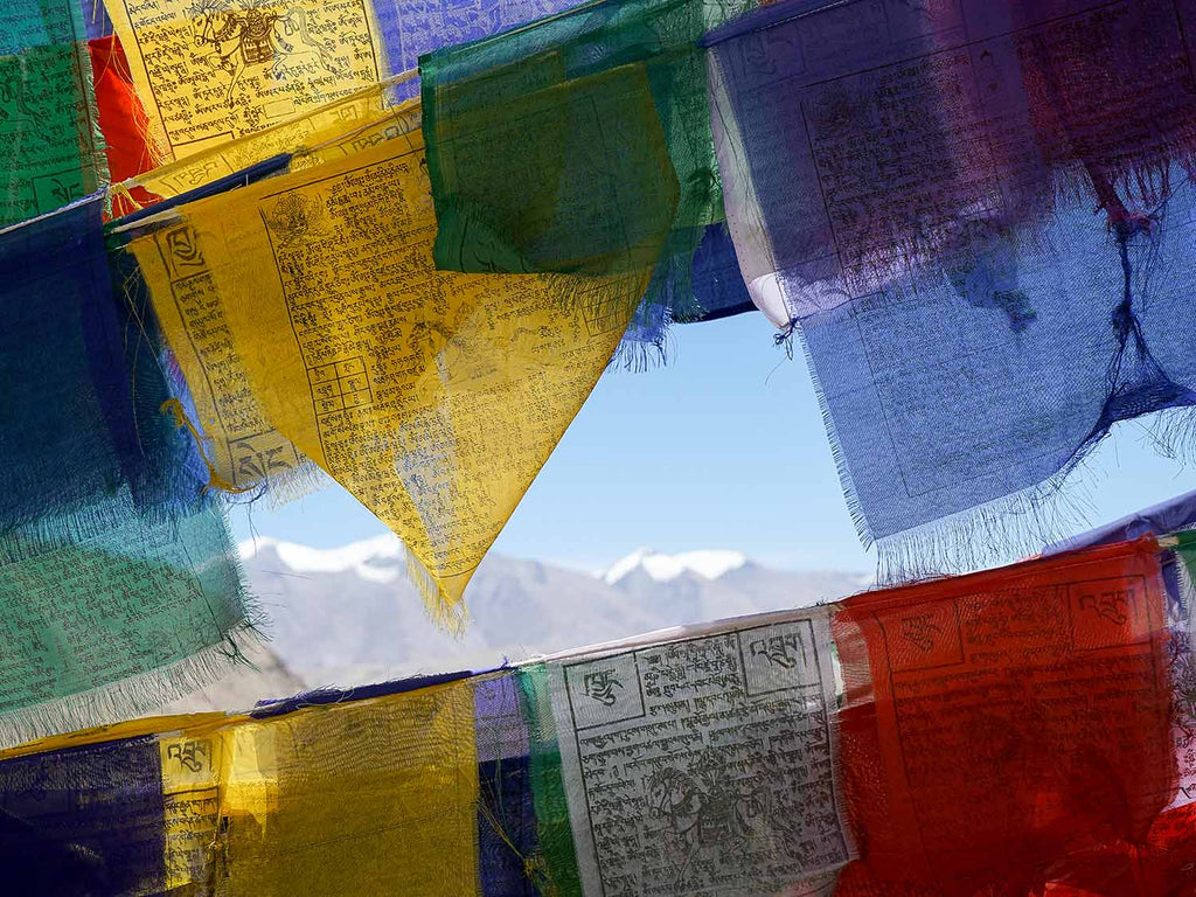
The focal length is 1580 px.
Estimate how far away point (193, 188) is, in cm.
97.3
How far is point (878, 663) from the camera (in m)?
0.90
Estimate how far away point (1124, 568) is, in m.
0.88
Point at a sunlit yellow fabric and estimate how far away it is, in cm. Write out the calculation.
Location: (396, 343)
Edge pixels: (204, 200), (544, 458)
Span in pixels = sqrt((544 - 204)**2 + (458 - 200)**2) = 427 px
True span ~ 25.0 cm
Depth = focal length * true span / span in pixels = 1580 * 25.0 / 427 = 92.5 cm
